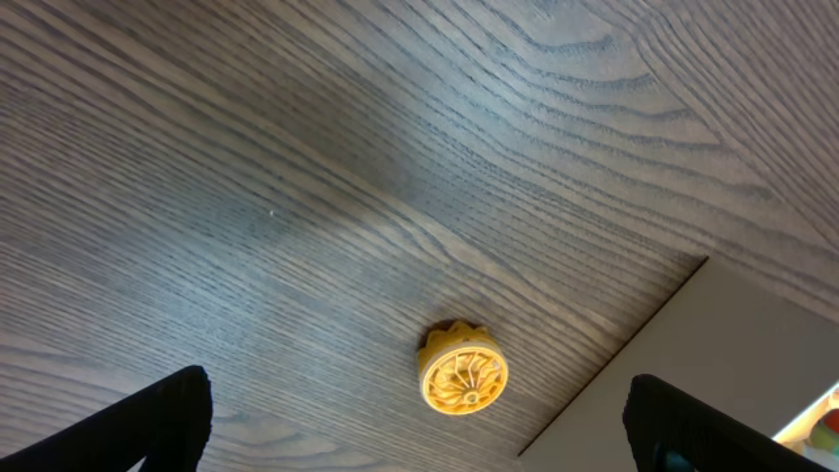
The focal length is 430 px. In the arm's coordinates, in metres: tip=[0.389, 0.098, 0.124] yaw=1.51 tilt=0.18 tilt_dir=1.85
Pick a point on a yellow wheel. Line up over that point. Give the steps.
Yellow wheel: pixel (462, 362)
Going straight down, the gripper lands at: (375, 203)
Gap right in the image: about 0.043 m
Gap up in the image: about -0.088 m
Image right, in the arm's axes = (cos(yaw), sin(yaw)) = (cos(1.51), sin(1.51)) = (0.061, 0.998)
Image up, in the arm's axes = (-sin(yaw), cos(yaw)) = (-0.998, 0.061)
Move = gap right * image right + gap up * image up = 0.043 * (0.061, 0.998) + (-0.088) * (-0.998, 0.061) = (0.090, 0.038) m
Target = tip + move = (0.389, 0.098) + (0.090, 0.038) = (0.479, 0.136) m
Distance to move = sqrt(0.090^2 + 0.038^2) = 0.098 m
Already lined up (within 0.02 m)? 0.098 >= 0.02, so no
